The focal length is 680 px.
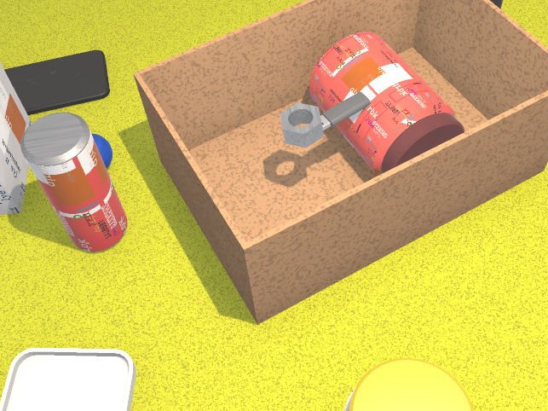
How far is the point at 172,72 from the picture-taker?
0.58 meters

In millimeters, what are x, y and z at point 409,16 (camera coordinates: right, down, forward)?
(137, -191, 689)

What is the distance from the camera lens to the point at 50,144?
50.8 cm

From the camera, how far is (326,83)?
2.029ft

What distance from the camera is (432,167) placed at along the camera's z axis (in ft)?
1.69

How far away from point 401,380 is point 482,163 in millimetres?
222

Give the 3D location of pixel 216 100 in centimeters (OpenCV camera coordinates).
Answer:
(-5.4, -9.8, 63.4)

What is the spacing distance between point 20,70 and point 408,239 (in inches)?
17.97

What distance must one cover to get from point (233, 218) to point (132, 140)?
146mm

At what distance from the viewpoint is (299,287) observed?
550mm

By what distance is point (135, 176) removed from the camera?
657mm

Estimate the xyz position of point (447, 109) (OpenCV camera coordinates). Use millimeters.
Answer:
(148, -82, 583)

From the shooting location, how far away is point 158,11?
793 mm

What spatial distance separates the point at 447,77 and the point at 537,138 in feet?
0.49

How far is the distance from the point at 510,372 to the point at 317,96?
0.950 feet

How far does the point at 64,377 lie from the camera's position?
0.54 m

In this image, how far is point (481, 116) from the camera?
0.67 metres
